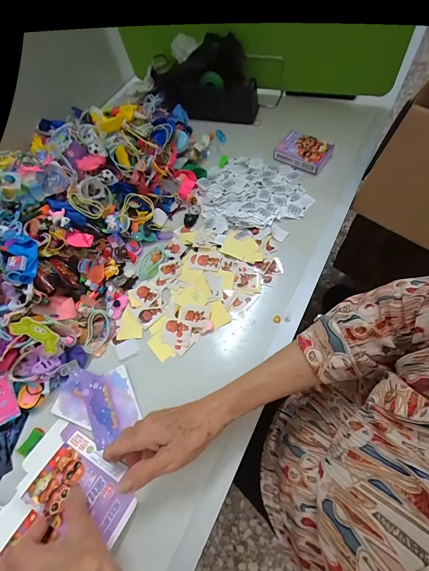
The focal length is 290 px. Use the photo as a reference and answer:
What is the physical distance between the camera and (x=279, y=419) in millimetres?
454

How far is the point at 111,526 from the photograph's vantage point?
31.7cm

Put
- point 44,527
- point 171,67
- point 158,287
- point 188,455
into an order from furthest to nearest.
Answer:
point 171,67
point 158,287
point 44,527
point 188,455

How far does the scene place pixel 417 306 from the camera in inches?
10.83

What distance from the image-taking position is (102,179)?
48.3 cm

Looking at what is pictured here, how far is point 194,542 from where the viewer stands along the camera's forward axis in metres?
0.319

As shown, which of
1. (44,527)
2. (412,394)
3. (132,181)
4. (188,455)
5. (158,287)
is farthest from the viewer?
(132,181)

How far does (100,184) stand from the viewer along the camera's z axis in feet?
1.574

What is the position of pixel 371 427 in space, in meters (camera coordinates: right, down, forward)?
(0.138, 0.124, 0.257)

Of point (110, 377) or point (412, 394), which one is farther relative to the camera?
point (110, 377)

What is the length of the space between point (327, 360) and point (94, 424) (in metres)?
0.299

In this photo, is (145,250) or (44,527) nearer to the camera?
(44,527)

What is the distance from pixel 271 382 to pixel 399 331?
0.448 feet

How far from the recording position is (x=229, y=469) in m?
0.351

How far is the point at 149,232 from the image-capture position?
50.3 cm

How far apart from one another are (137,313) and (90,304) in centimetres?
7.5

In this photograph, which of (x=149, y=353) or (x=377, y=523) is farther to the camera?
(x=149, y=353)

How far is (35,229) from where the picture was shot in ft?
1.455

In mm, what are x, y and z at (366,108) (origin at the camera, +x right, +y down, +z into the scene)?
(338, -393, 653)

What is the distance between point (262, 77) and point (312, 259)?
0.501 metres

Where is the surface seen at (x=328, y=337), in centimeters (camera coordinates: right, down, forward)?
(11.8, 5.3, 30.3)

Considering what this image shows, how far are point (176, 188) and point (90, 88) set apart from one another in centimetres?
41.7

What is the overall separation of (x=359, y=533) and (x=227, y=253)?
0.354 meters
